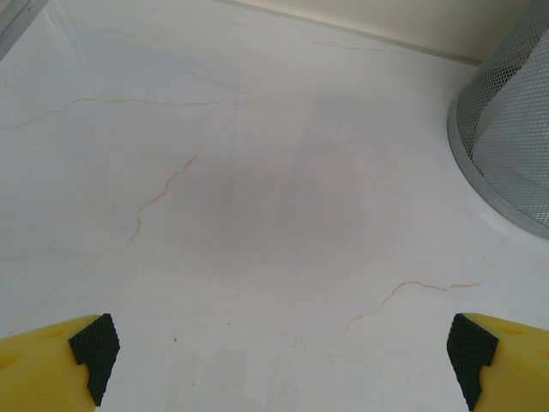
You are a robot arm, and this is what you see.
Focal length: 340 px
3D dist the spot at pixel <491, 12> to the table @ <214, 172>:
37.5 cm
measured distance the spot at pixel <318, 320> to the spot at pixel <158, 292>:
12.2 cm
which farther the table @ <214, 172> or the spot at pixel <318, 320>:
the table @ <214, 172>
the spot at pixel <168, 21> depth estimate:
37.5 cm
